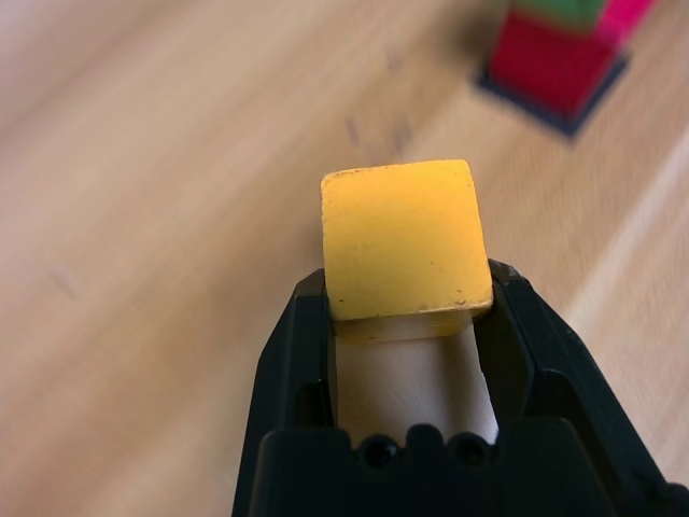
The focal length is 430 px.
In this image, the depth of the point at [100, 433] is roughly 14 cm.
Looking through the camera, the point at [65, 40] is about 20 cm away.
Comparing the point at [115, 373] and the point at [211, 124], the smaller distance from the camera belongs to the point at [115, 373].
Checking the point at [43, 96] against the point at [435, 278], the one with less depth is the point at [435, 278].
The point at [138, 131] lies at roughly 18 cm from the camera.
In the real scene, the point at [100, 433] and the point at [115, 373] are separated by 2 cm, point to point.
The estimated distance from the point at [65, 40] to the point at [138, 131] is 7 cm.
